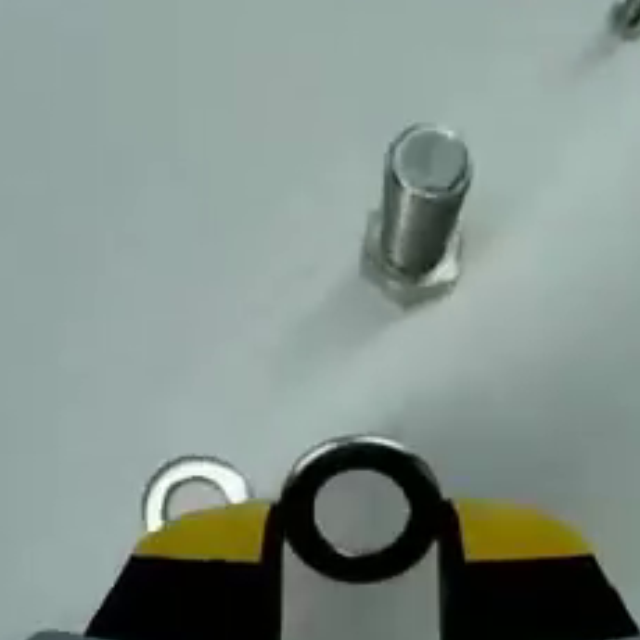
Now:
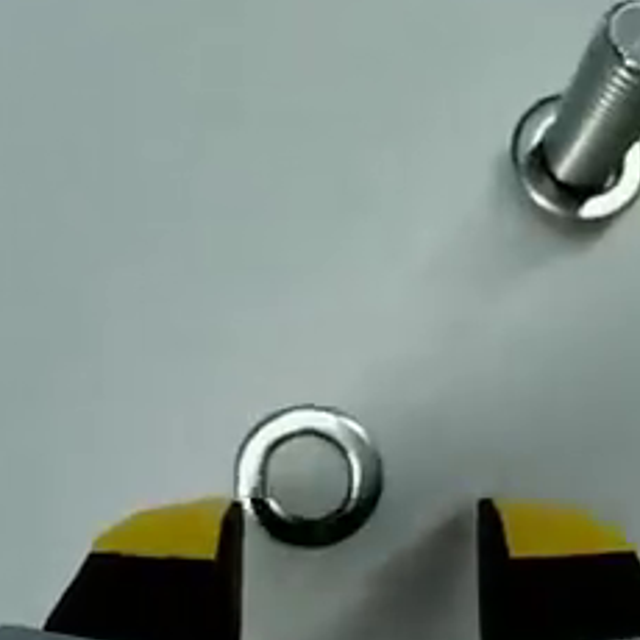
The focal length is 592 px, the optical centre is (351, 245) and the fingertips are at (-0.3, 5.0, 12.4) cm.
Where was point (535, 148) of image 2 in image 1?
[377, 238]
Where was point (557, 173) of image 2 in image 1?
[393, 259]
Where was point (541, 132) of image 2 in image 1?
[382, 219]
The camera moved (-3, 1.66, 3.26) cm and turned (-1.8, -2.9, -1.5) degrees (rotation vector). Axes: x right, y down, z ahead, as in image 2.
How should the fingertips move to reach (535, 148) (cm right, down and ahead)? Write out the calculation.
Match in image 1: (377, 238)
Lens distortion: small
Without the rotation = (377, 238) rotated by (1.8, 2.9, 1.5) degrees = (408, 220)
Parallax in x = 408 - 535 = -127 px
Pixels from centre = 408 - 351 = 57 px
Depth = (focal length * move right - pixels from centre * move ahead) / parallax = (592 * (-3) - 57 * 3.26) / (-127) = (-1776 - 185.82) / (-127) = -1961.82 / (-127) = 15.4 cm
Right of the camera ≈ 5.0 cm
Down from the camera ≈ -2.6 cm
From the fingertips = (right, down, depth) - fingertips = (5.0, -2.6, 15.4) - (-0.3, 5.0, 12.4) = (5.3, -7.6, 3.0) cm
Is that point where the fingertips would close? no
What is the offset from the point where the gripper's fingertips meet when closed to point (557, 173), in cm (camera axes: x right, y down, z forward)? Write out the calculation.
Match in image 1: (393, 259)
Lens distortion: small
Without the rotation = (393, 259) rotated by (1.8, 2.9, 1.5) degrees = (423, 242)
Parallax in x = 423 - 557 = -134 px
Pixels from centre = 423 - 351 = 72 px
Depth = (focal length * move right - pixels from centre * move ahead) / parallax = (592 * (-3) - 72 * 3.26) / (-134) = (-1776 - 234.72) / (-134) = -2010.72 / (-134) = 15.0 cm
Right of the camera ≈ 5.5 cm
Down from the camera ≈ -1.9 cm
From the fingertips = (right, down, depth) - fingertips = (5.5, -1.9, 15.0) - (-0.3, 5.0, 12.4) = (5.8, -6.9, 2.6) cm
Is that point where the fingertips would close? no
